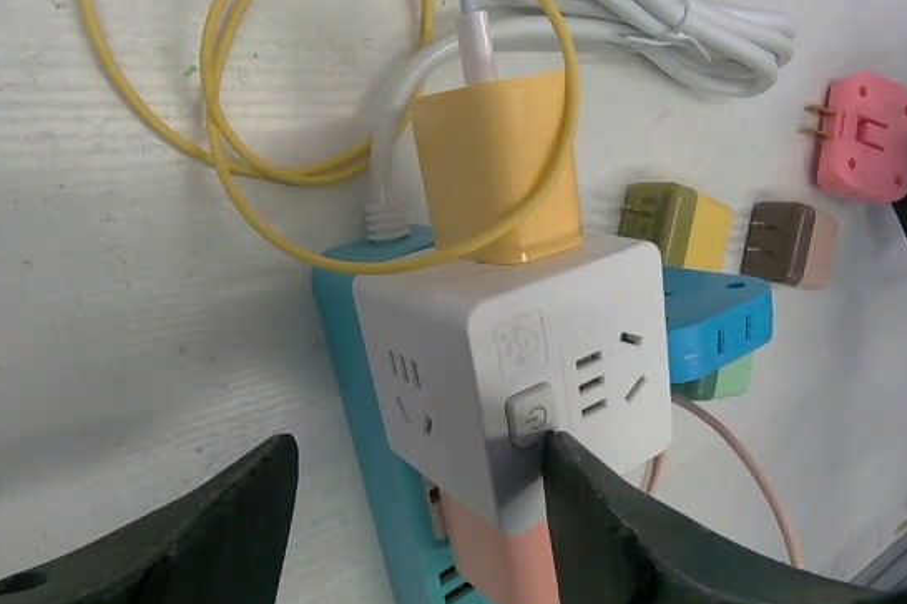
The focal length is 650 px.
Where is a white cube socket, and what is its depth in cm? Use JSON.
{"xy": [490, 355], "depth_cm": 13.3}
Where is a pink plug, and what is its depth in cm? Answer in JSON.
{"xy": [871, 115], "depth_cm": 35.1}
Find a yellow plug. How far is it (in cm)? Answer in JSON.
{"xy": [484, 135], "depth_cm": 14.0}
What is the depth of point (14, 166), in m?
0.15
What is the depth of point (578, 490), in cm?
11.5
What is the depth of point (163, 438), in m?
0.18
